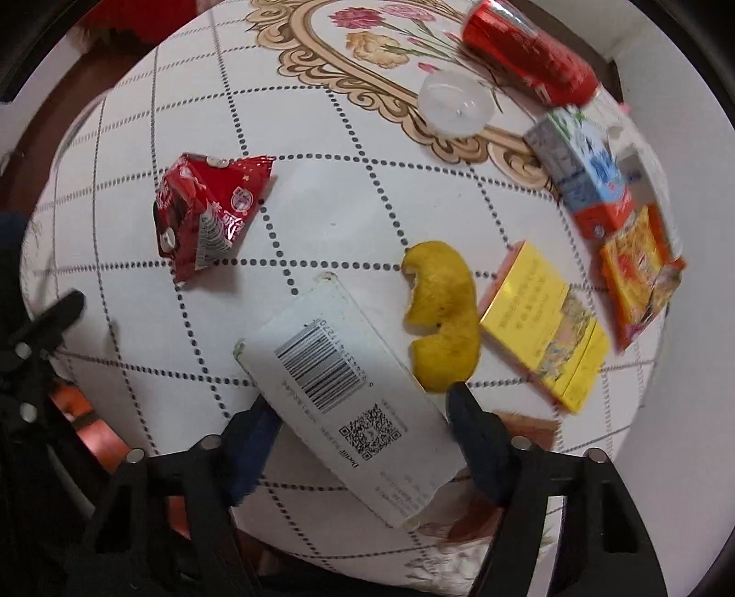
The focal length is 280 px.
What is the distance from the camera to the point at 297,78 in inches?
5.32

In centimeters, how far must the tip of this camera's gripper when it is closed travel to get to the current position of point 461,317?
5.6

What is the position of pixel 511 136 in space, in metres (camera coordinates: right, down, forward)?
(0.103, -0.124, 0.152)

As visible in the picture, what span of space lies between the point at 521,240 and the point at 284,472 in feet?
0.609

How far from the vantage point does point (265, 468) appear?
0.129 metres

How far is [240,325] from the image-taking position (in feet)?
0.428

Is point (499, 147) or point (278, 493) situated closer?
point (278, 493)

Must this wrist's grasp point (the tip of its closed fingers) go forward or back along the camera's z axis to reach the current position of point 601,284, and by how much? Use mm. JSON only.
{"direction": "forward", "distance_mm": 31}

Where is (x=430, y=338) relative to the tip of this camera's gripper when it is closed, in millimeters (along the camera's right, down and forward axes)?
(30, -24, 3)

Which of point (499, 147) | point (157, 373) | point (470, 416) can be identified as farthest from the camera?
point (499, 147)

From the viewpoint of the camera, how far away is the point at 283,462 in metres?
0.130

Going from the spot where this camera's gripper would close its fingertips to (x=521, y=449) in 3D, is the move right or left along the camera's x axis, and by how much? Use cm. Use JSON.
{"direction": "right", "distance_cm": 4.5}

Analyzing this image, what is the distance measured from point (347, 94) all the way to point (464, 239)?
0.117m

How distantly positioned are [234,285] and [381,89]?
152mm

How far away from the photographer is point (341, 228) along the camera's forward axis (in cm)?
13.8

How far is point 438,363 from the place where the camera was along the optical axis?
0.423ft

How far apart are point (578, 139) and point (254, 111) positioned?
0.212 meters

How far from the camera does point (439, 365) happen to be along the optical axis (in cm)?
12.9

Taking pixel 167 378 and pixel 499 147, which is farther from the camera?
pixel 499 147

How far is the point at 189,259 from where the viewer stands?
0.388 feet

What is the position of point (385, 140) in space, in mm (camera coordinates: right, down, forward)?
(12, -98, 141)

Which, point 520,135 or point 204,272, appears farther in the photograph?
point 520,135

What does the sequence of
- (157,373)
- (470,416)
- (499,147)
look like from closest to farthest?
1. (470,416)
2. (157,373)
3. (499,147)

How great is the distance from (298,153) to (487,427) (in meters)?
0.155

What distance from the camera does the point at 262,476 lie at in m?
0.129

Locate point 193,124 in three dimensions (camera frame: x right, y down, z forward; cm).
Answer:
(-11.0, -12.0, 12.7)

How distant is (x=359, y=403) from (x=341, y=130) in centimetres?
14.2
